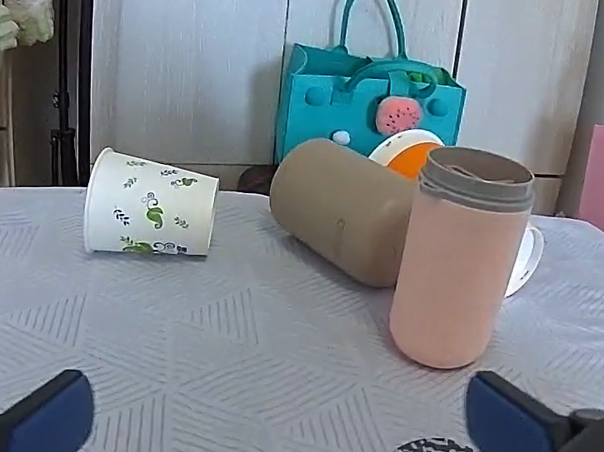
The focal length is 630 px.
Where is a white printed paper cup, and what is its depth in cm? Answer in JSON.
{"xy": [142, 205], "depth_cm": 38.0}
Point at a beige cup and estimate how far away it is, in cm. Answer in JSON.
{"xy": [475, 197], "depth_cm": 28.2}
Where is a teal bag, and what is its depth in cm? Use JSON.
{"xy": [331, 92], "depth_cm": 92.1}
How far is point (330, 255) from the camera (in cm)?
40.6
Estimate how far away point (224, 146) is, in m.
1.126
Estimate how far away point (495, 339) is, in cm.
36.3
